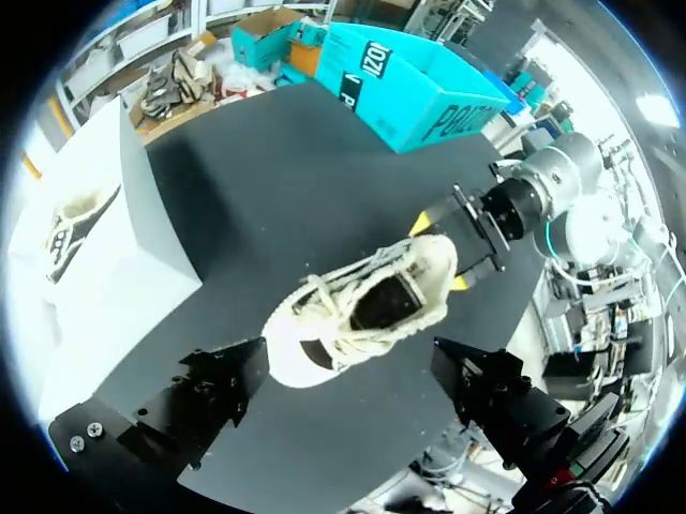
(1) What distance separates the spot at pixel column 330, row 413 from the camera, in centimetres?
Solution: It's about 23.3 cm away.
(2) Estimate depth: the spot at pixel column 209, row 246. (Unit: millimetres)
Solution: 240 mm from the camera.
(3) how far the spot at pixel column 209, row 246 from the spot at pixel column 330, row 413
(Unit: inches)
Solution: My estimate is 10.0 in.
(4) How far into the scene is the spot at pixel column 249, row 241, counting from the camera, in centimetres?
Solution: Close to 25.8 cm.
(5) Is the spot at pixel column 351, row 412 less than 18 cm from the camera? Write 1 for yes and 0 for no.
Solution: 0
